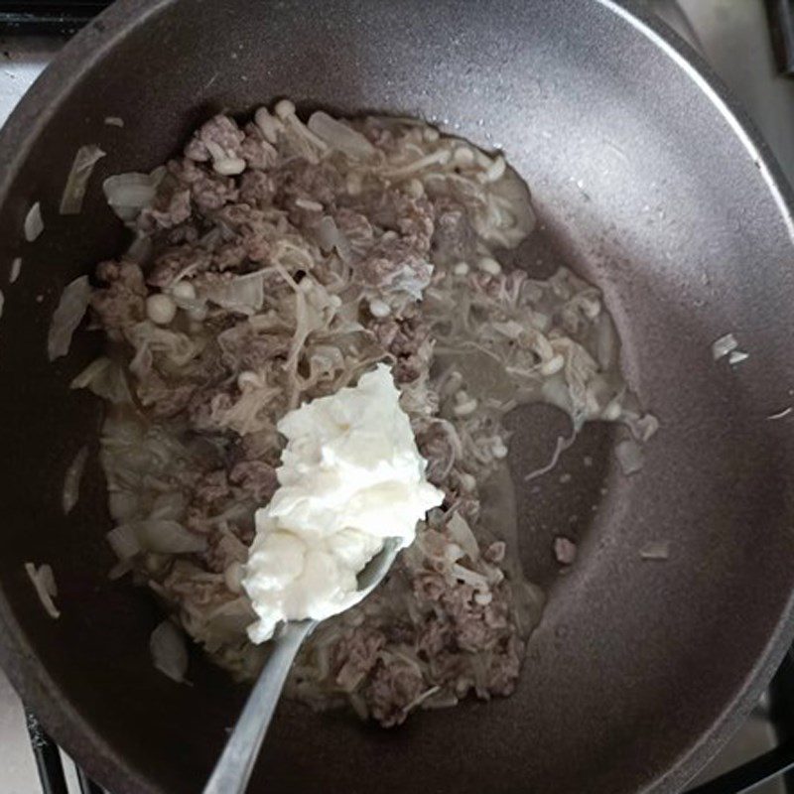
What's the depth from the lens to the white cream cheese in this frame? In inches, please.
about 19.5 inches

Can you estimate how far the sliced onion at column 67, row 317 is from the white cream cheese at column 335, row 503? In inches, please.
about 4.3 inches

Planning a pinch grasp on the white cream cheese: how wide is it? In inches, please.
about 1.8 inches

